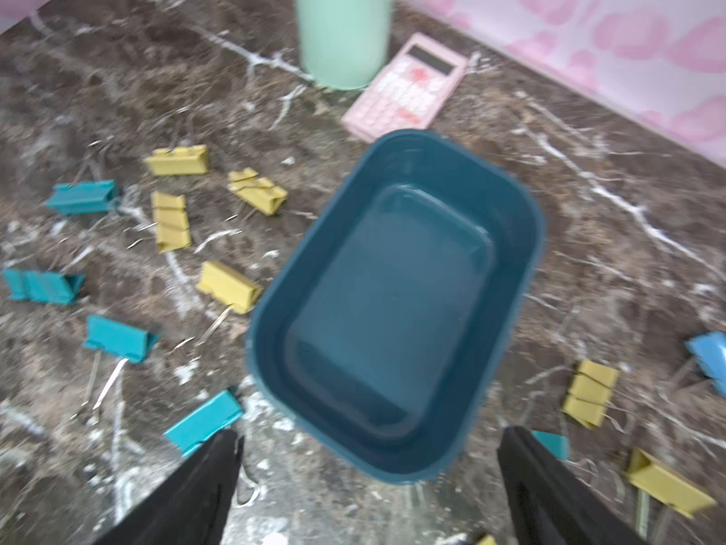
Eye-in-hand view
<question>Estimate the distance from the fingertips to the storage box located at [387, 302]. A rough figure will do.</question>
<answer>195 mm.</answer>
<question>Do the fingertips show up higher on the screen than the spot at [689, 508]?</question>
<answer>Yes.</answer>
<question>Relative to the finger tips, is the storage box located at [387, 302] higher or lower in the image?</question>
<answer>Higher.</answer>
